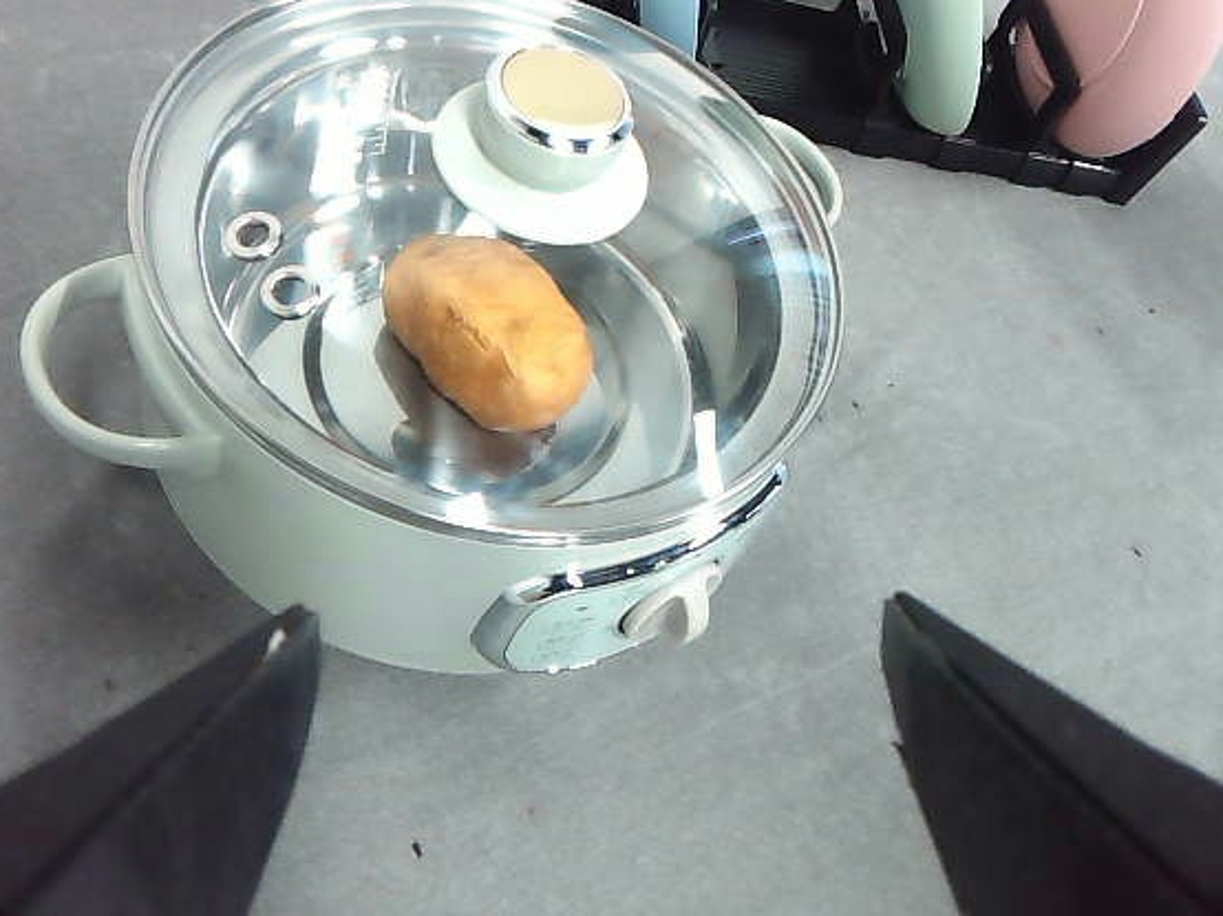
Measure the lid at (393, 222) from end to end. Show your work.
Real size ~ 23.8 cm
Endpoints: (147, 124), (821, 394)
Size in pixels = sqrt((821 - 147)**2 + (394 - 124)**2) = 726 px
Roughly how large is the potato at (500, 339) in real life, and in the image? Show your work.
Real size ~ 8.9 cm
Endpoints: (408, 247), (568, 406)
Size in pixels = sqrt((568 - 408)**2 + (406 - 247)**2) = 226 px
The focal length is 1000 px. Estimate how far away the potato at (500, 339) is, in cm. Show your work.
Distance from the camera = focal length * real size / size in pixels = 1000 * 8.9 / 226 = 39.4 cm
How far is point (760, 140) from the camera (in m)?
0.41
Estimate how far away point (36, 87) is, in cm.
49.6
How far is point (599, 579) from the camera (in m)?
0.31
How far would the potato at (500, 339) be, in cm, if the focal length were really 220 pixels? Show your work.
Distance from the camera = focal length * real size / size in pixels = 220 * 8.9 / 226 = 8.7 cm
